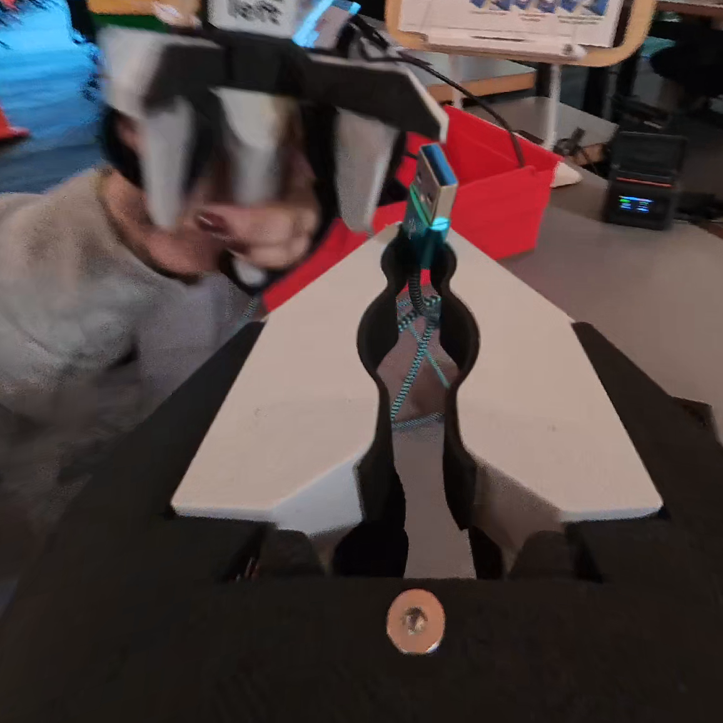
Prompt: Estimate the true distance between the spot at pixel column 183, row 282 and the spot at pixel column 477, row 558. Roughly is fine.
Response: Best guess: 22 cm.

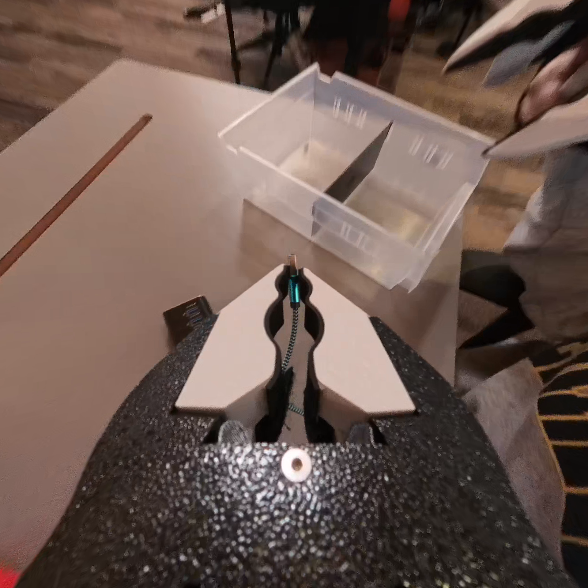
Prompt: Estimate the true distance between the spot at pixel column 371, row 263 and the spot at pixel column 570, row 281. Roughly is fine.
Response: Best guess: 22 cm.

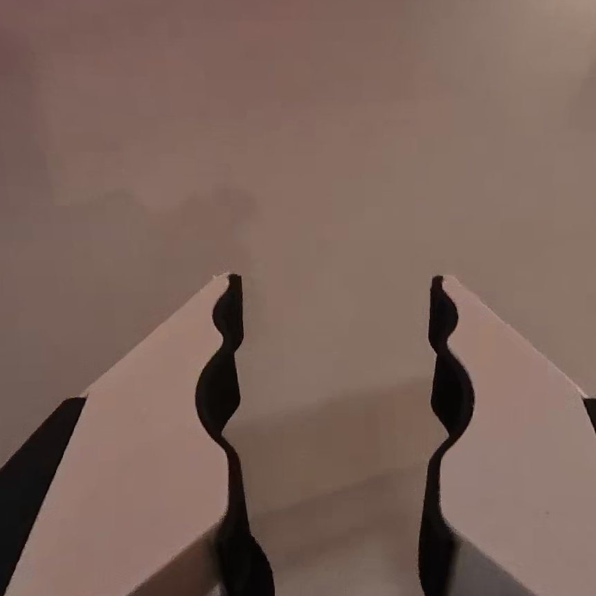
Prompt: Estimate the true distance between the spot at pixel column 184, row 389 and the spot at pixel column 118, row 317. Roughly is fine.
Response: Best guess: 16 cm.

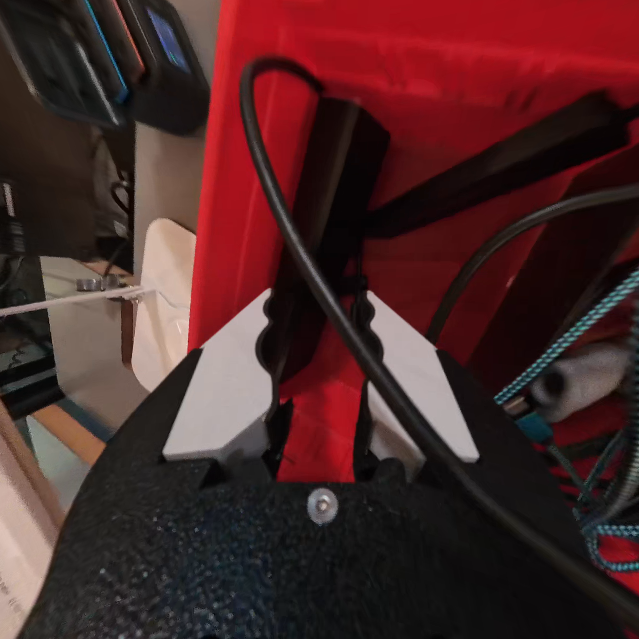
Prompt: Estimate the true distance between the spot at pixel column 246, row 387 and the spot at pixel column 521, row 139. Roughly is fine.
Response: Best guess: 12 cm.

